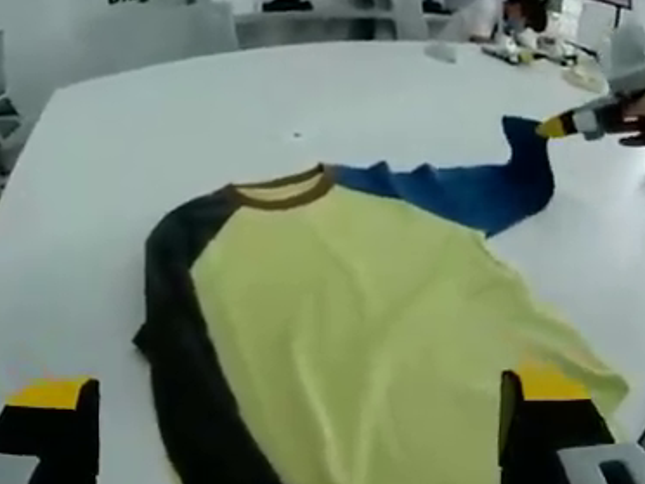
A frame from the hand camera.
**Question:** What is the distance between the camera and the point at (37, 340)? No need to be exact. Say it as you would aloud.
**Answer:** Nine inches.

**Question:** How far into the scene is the point at (91, 104), counting from the camera? No need to be exact. Say it as you would aloud.
**Answer:** Twenty-five inches.

**Question:** depth of the point at (299, 474)
No need to be exact. Say it as you would aloud.
**Answer:** Seven inches.

**Question:** Looking at this photo, what's the depth of the point at (195, 245)? No need to be exact. Say it as you would aloud.
**Answer:** Thirteen inches.

**Question:** Give me the range from the camera to the point at (314, 115). No need to be exact. Say it as you would aloud.
**Answer:** Twenty-four inches.

**Question:** Determine whether the point at (300, 363) is positioned at a distance of less than 20 inches from the camera. True or false?
**Answer:** True.

**Question:** Range to the point at (328, 351)? No need to be exact. Say it as you would aloud.
**Answer:** Ten inches.

**Question:** Can you estimate how far the point at (300, 363) is from the point at (314, 115)? No need to be exact. Say it as you would aloud.
**Answer:** Eighteen inches.

